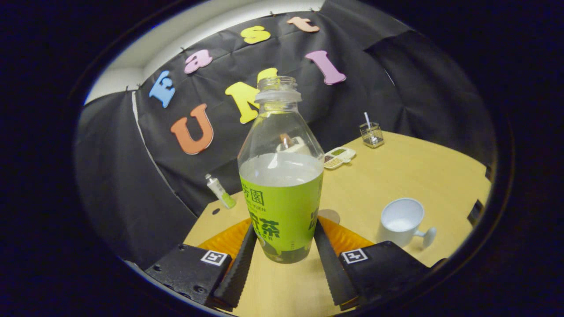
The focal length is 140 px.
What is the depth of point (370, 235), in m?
0.212
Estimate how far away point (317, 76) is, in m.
0.665
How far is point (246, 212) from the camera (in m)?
0.514
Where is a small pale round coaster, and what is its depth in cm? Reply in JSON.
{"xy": [328, 214], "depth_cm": 34.0}
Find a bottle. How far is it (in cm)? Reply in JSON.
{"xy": [280, 153], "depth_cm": 8.2}
